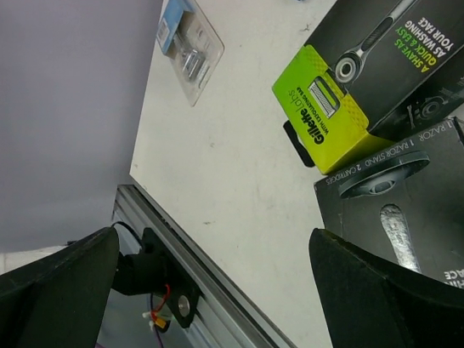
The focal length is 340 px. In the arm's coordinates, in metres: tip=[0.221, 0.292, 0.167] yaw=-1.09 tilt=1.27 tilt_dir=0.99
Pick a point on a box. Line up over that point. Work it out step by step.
Box: at (387, 35)
Where the gripper would land: (359, 229)
Error right in the picture ≈ 0.026 m
Error up in the picture ≈ 0.117 m
Picture right, in the arm's axes = (cos(yaw), sin(yaw)) = (cos(-1.09), sin(-1.09)) = (0.462, -0.887)
Picture up, in the arm's axes = (-sin(yaw), cos(yaw)) = (0.887, 0.462)
Move = error right · picture right + error up · picture up = 0.026 · (0.462, -0.887) + 0.117 · (0.887, 0.462) = (0.116, 0.031) m
Target = tip + move = (0.221, 0.292) + (0.116, 0.031) = (0.337, 0.323) m
Distance to move = √(0.116² + 0.031²) = 0.120 m
Lined up already (within 0.02 m)? 0.120 ≥ 0.02, so no
